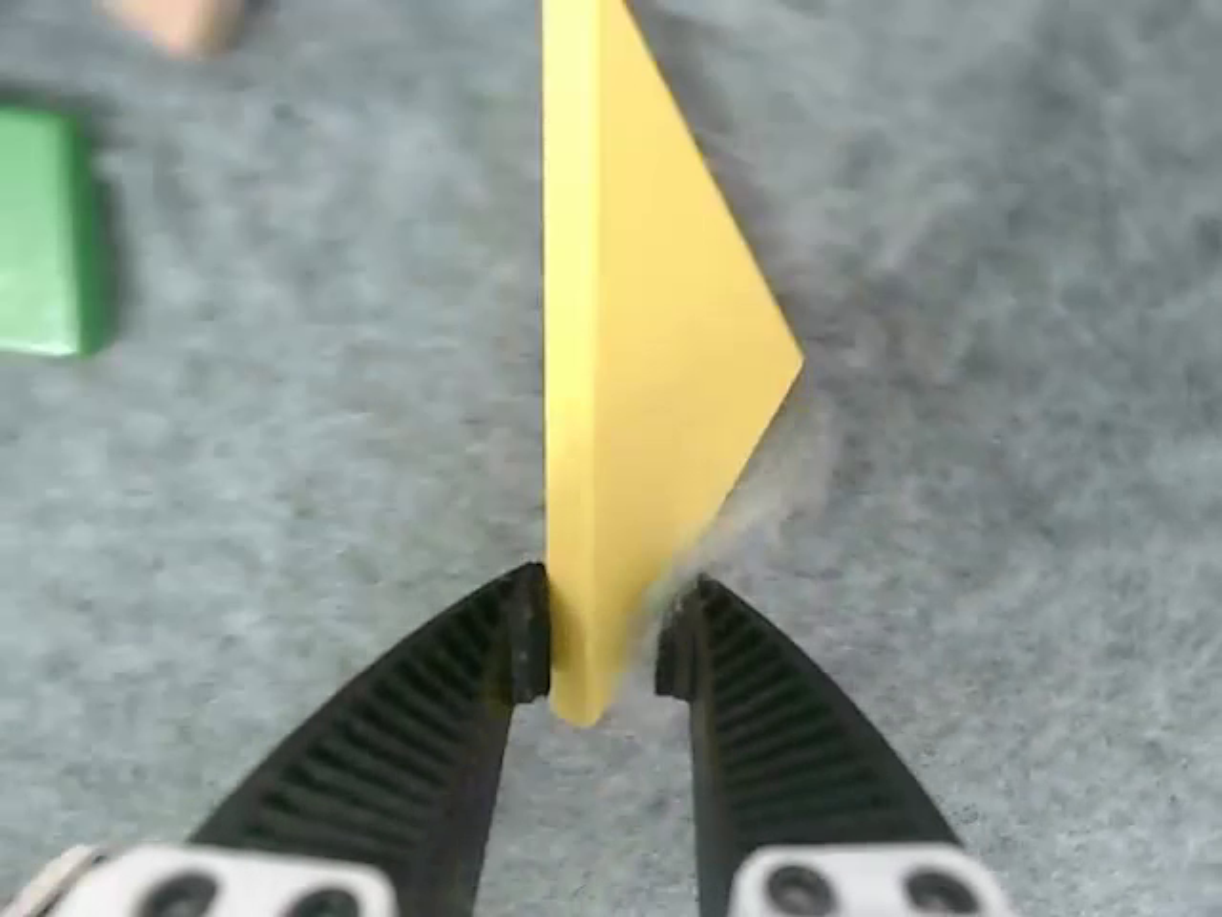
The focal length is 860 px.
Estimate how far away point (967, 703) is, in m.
0.18
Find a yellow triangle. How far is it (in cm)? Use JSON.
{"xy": [640, 342], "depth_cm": 12.0}
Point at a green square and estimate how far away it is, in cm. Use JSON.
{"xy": [41, 230], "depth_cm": 12.8}
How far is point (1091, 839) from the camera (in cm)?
19.2
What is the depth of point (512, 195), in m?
0.14
